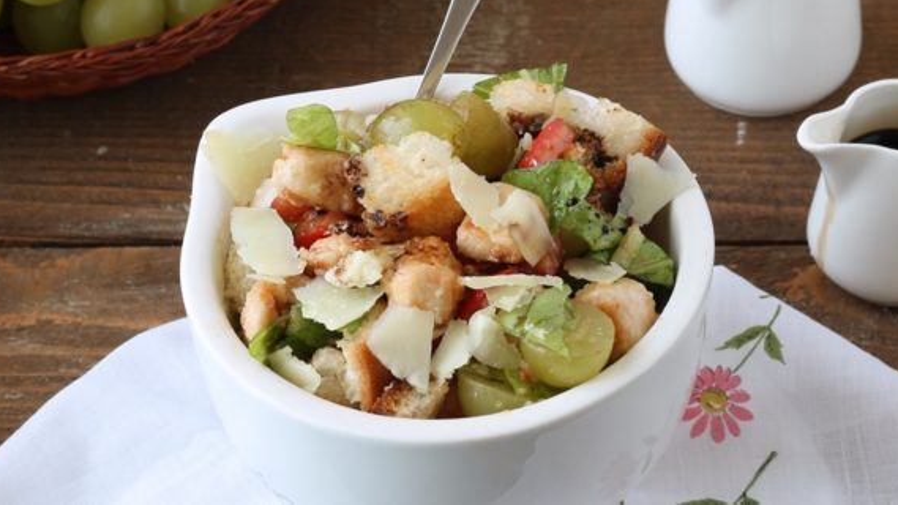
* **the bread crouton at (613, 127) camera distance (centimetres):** 55.5
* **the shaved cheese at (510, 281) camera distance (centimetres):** 51.2
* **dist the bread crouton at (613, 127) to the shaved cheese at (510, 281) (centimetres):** 6.2
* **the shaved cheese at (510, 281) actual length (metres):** 0.022
